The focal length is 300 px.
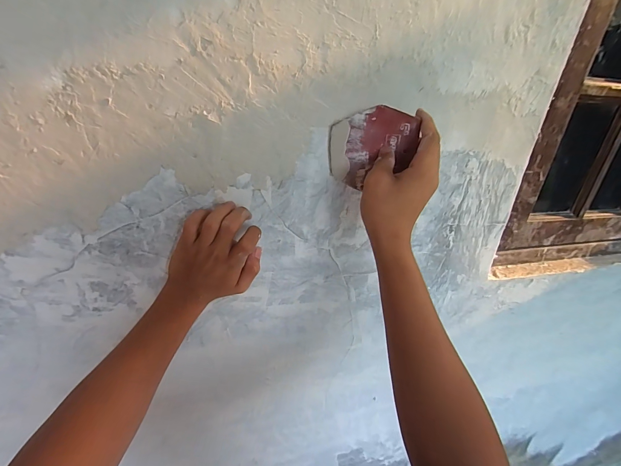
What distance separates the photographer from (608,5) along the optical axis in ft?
1.288

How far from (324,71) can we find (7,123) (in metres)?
0.304

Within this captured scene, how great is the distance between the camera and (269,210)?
376 millimetres

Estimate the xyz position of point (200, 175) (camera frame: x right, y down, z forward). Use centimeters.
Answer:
(-12.4, -6.5, 33.7)

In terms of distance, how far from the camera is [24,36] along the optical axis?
252mm

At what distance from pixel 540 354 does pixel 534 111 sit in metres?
0.576

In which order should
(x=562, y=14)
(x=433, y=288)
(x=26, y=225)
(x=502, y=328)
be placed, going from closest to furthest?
(x=26, y=225)
(x=562, y=14)
(x=433, y=288)
(x=502, y=328)

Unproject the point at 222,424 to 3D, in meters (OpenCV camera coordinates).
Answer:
(-0.161, 0.349, 0.546)

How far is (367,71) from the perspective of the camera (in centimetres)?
32.9

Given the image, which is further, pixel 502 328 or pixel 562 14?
pixel 502 328

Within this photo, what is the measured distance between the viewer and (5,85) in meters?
0.261

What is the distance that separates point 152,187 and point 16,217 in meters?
0.136

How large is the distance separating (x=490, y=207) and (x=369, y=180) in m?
0.270

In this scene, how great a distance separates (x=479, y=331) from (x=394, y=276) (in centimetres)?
42.4

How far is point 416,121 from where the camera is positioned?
0.317 metres

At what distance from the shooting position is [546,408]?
0.819m

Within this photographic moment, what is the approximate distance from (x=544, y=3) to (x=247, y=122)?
0.367 m

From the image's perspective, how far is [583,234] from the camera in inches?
23.18

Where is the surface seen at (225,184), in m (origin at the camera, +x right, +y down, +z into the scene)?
(-0.099, -0.057, 0.347)

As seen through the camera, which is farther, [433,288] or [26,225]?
[433,288]

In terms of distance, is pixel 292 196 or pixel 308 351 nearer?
pixel 292 196

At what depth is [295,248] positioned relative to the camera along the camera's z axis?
0.411m

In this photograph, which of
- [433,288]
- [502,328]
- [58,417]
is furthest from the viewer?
[502,328]
